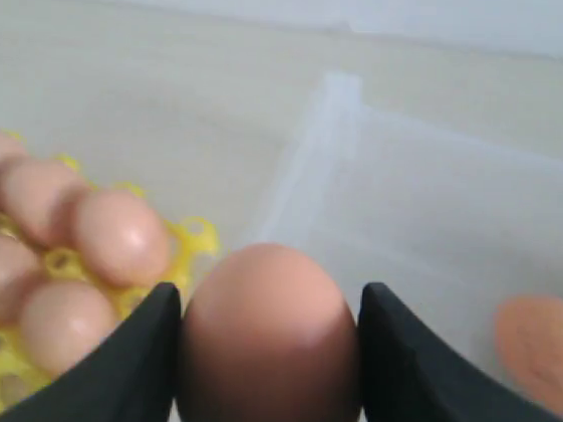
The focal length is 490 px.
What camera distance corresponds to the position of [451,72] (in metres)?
0.361

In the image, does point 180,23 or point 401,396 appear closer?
point 401,396

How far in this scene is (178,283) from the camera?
10.36 inches

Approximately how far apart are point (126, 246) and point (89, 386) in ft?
0.569

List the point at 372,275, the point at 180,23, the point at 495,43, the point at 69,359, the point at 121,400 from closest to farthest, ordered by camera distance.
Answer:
the point at 121,400, the point at 69,359, the point at 372,275, the point at 495,43, the point at 180,23

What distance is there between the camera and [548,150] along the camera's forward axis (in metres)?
0.315

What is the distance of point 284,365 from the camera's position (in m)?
0.092

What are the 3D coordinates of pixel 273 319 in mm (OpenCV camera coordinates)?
(-2, 21, 96)

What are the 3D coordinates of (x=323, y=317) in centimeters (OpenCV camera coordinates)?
(0.8, 2.1, 9.9)

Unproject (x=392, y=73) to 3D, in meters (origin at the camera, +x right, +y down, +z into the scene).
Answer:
(0.083, -0.103, 0.368)

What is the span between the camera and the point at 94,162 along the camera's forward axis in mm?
355

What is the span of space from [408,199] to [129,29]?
289 millimetres

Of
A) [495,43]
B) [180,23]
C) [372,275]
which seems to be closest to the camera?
[372,275]

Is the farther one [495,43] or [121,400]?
[495,43]

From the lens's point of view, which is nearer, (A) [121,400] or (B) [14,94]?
(A) [121,400]

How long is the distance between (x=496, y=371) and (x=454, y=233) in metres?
0.078

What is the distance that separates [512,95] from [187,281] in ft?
0.825

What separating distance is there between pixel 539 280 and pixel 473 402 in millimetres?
227

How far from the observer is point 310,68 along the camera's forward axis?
0.381 m

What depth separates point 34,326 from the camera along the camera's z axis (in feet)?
0.690

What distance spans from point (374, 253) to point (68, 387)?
0.757 ft

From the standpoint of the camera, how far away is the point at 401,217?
0.301 m

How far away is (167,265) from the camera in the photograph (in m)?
0.263
